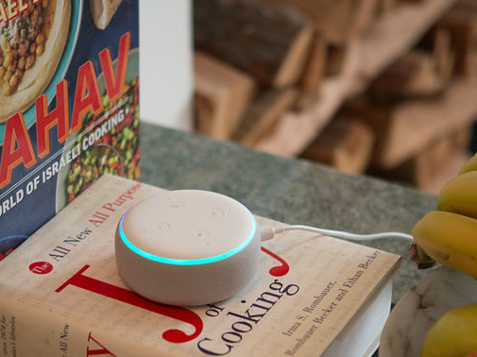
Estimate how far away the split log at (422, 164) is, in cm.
222.9
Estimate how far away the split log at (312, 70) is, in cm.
167.9
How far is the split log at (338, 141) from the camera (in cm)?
191.9
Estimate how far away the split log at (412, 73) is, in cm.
198.3
